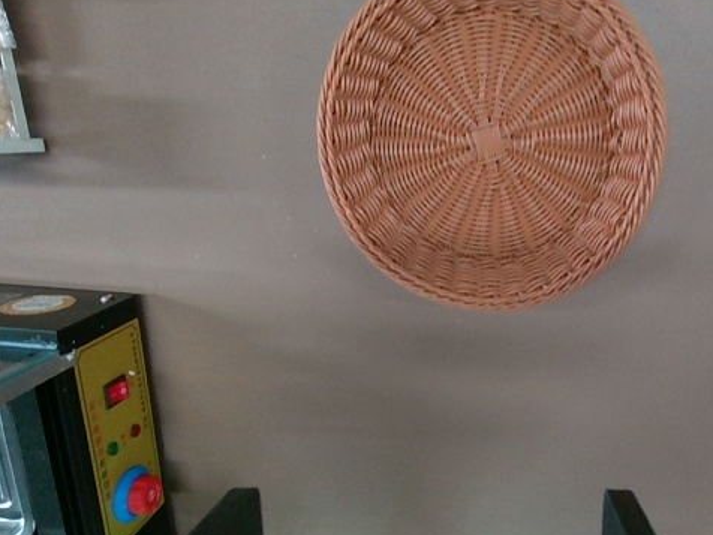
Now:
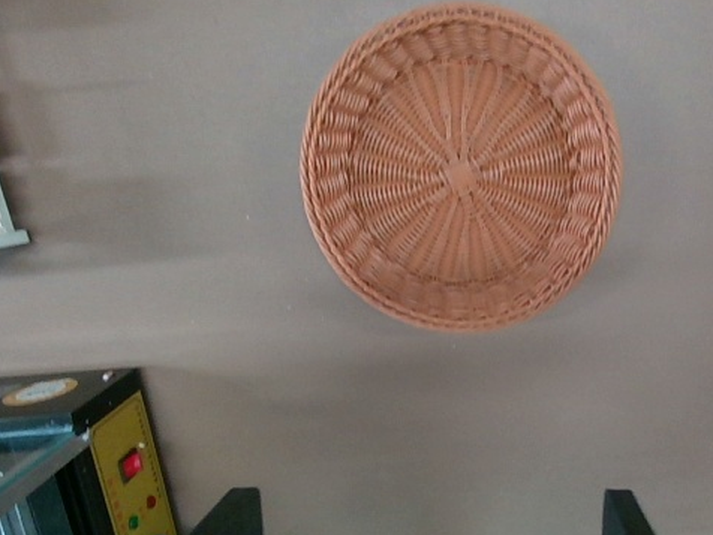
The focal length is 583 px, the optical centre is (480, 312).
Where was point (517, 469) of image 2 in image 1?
[508, 459]
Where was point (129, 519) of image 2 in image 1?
[109, 444]
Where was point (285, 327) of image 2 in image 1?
[288, 275]
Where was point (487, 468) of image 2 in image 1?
[477, 452]
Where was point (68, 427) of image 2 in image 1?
[52, 345]
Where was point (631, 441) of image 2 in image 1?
[632, 450]
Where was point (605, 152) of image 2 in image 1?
[649, 135]
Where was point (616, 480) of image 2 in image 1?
[615, 482]
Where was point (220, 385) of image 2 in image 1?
[218, 325]
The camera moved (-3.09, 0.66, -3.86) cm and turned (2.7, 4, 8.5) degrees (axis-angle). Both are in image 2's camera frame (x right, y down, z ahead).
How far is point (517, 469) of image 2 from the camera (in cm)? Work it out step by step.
Match in image 1: (508, 459)
Lens distortion: small
With the camera's turn undone = (508, 459) rotated by (-2.7, -4, -8.5) degrees = (491, 485)
Disparity in x = 491 − 517 = -26 px
Pixels from centre = 491 − 480 = 11 px
Depth = (focal length × move right − pixels from centre × move ahead) ÷ disparity = (583 × (-3.09) − 11 × (-3.86)) ÷ (-26) = (-1801.47 − (-42.46)) ÷ (-26) = -1759.01 ÷ (-26) = 67.7 cm
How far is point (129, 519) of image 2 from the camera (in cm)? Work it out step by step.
Match in image 1: (109, 444)
Lens distortion: small
With the camera's turn undone = (109, 444) rotated by (-2.7, -4, -8.5) degrees = (71, 540)
Disparity in x = 71 − 129 = -58 px
Pixels from centre = 71 − 480 = -409 px
Depth = (focal length × move right − pixels from centre × move ahead) ÷ disparity = (583 × (-3.09) − (-409) × (-3.86)) ÷ (-58) = (-1801.47 − 1578.74) ÷ (-58) = -3380.21 ÷ (-58) = 58.3 cm
